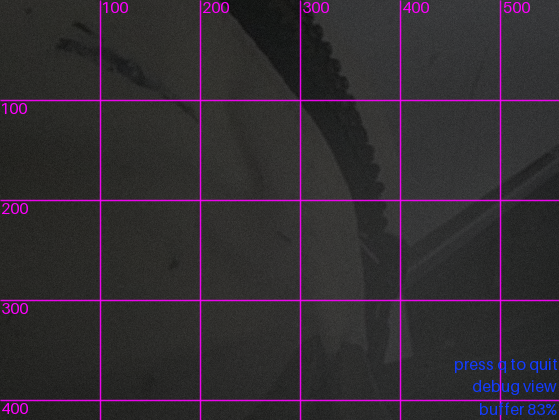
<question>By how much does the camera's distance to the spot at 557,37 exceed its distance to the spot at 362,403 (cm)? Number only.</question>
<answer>45.7</answer>
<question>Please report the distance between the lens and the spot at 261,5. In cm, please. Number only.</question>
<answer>15.7</answer>
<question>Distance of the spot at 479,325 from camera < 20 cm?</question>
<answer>No.</answer>
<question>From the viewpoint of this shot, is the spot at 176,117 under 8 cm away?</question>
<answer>No.</answer>
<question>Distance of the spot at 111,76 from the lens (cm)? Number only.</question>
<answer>17.9</answer>
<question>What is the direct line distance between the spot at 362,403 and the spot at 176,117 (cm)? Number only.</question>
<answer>8.5</answer>
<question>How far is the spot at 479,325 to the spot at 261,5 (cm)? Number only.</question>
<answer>38.4</answer>
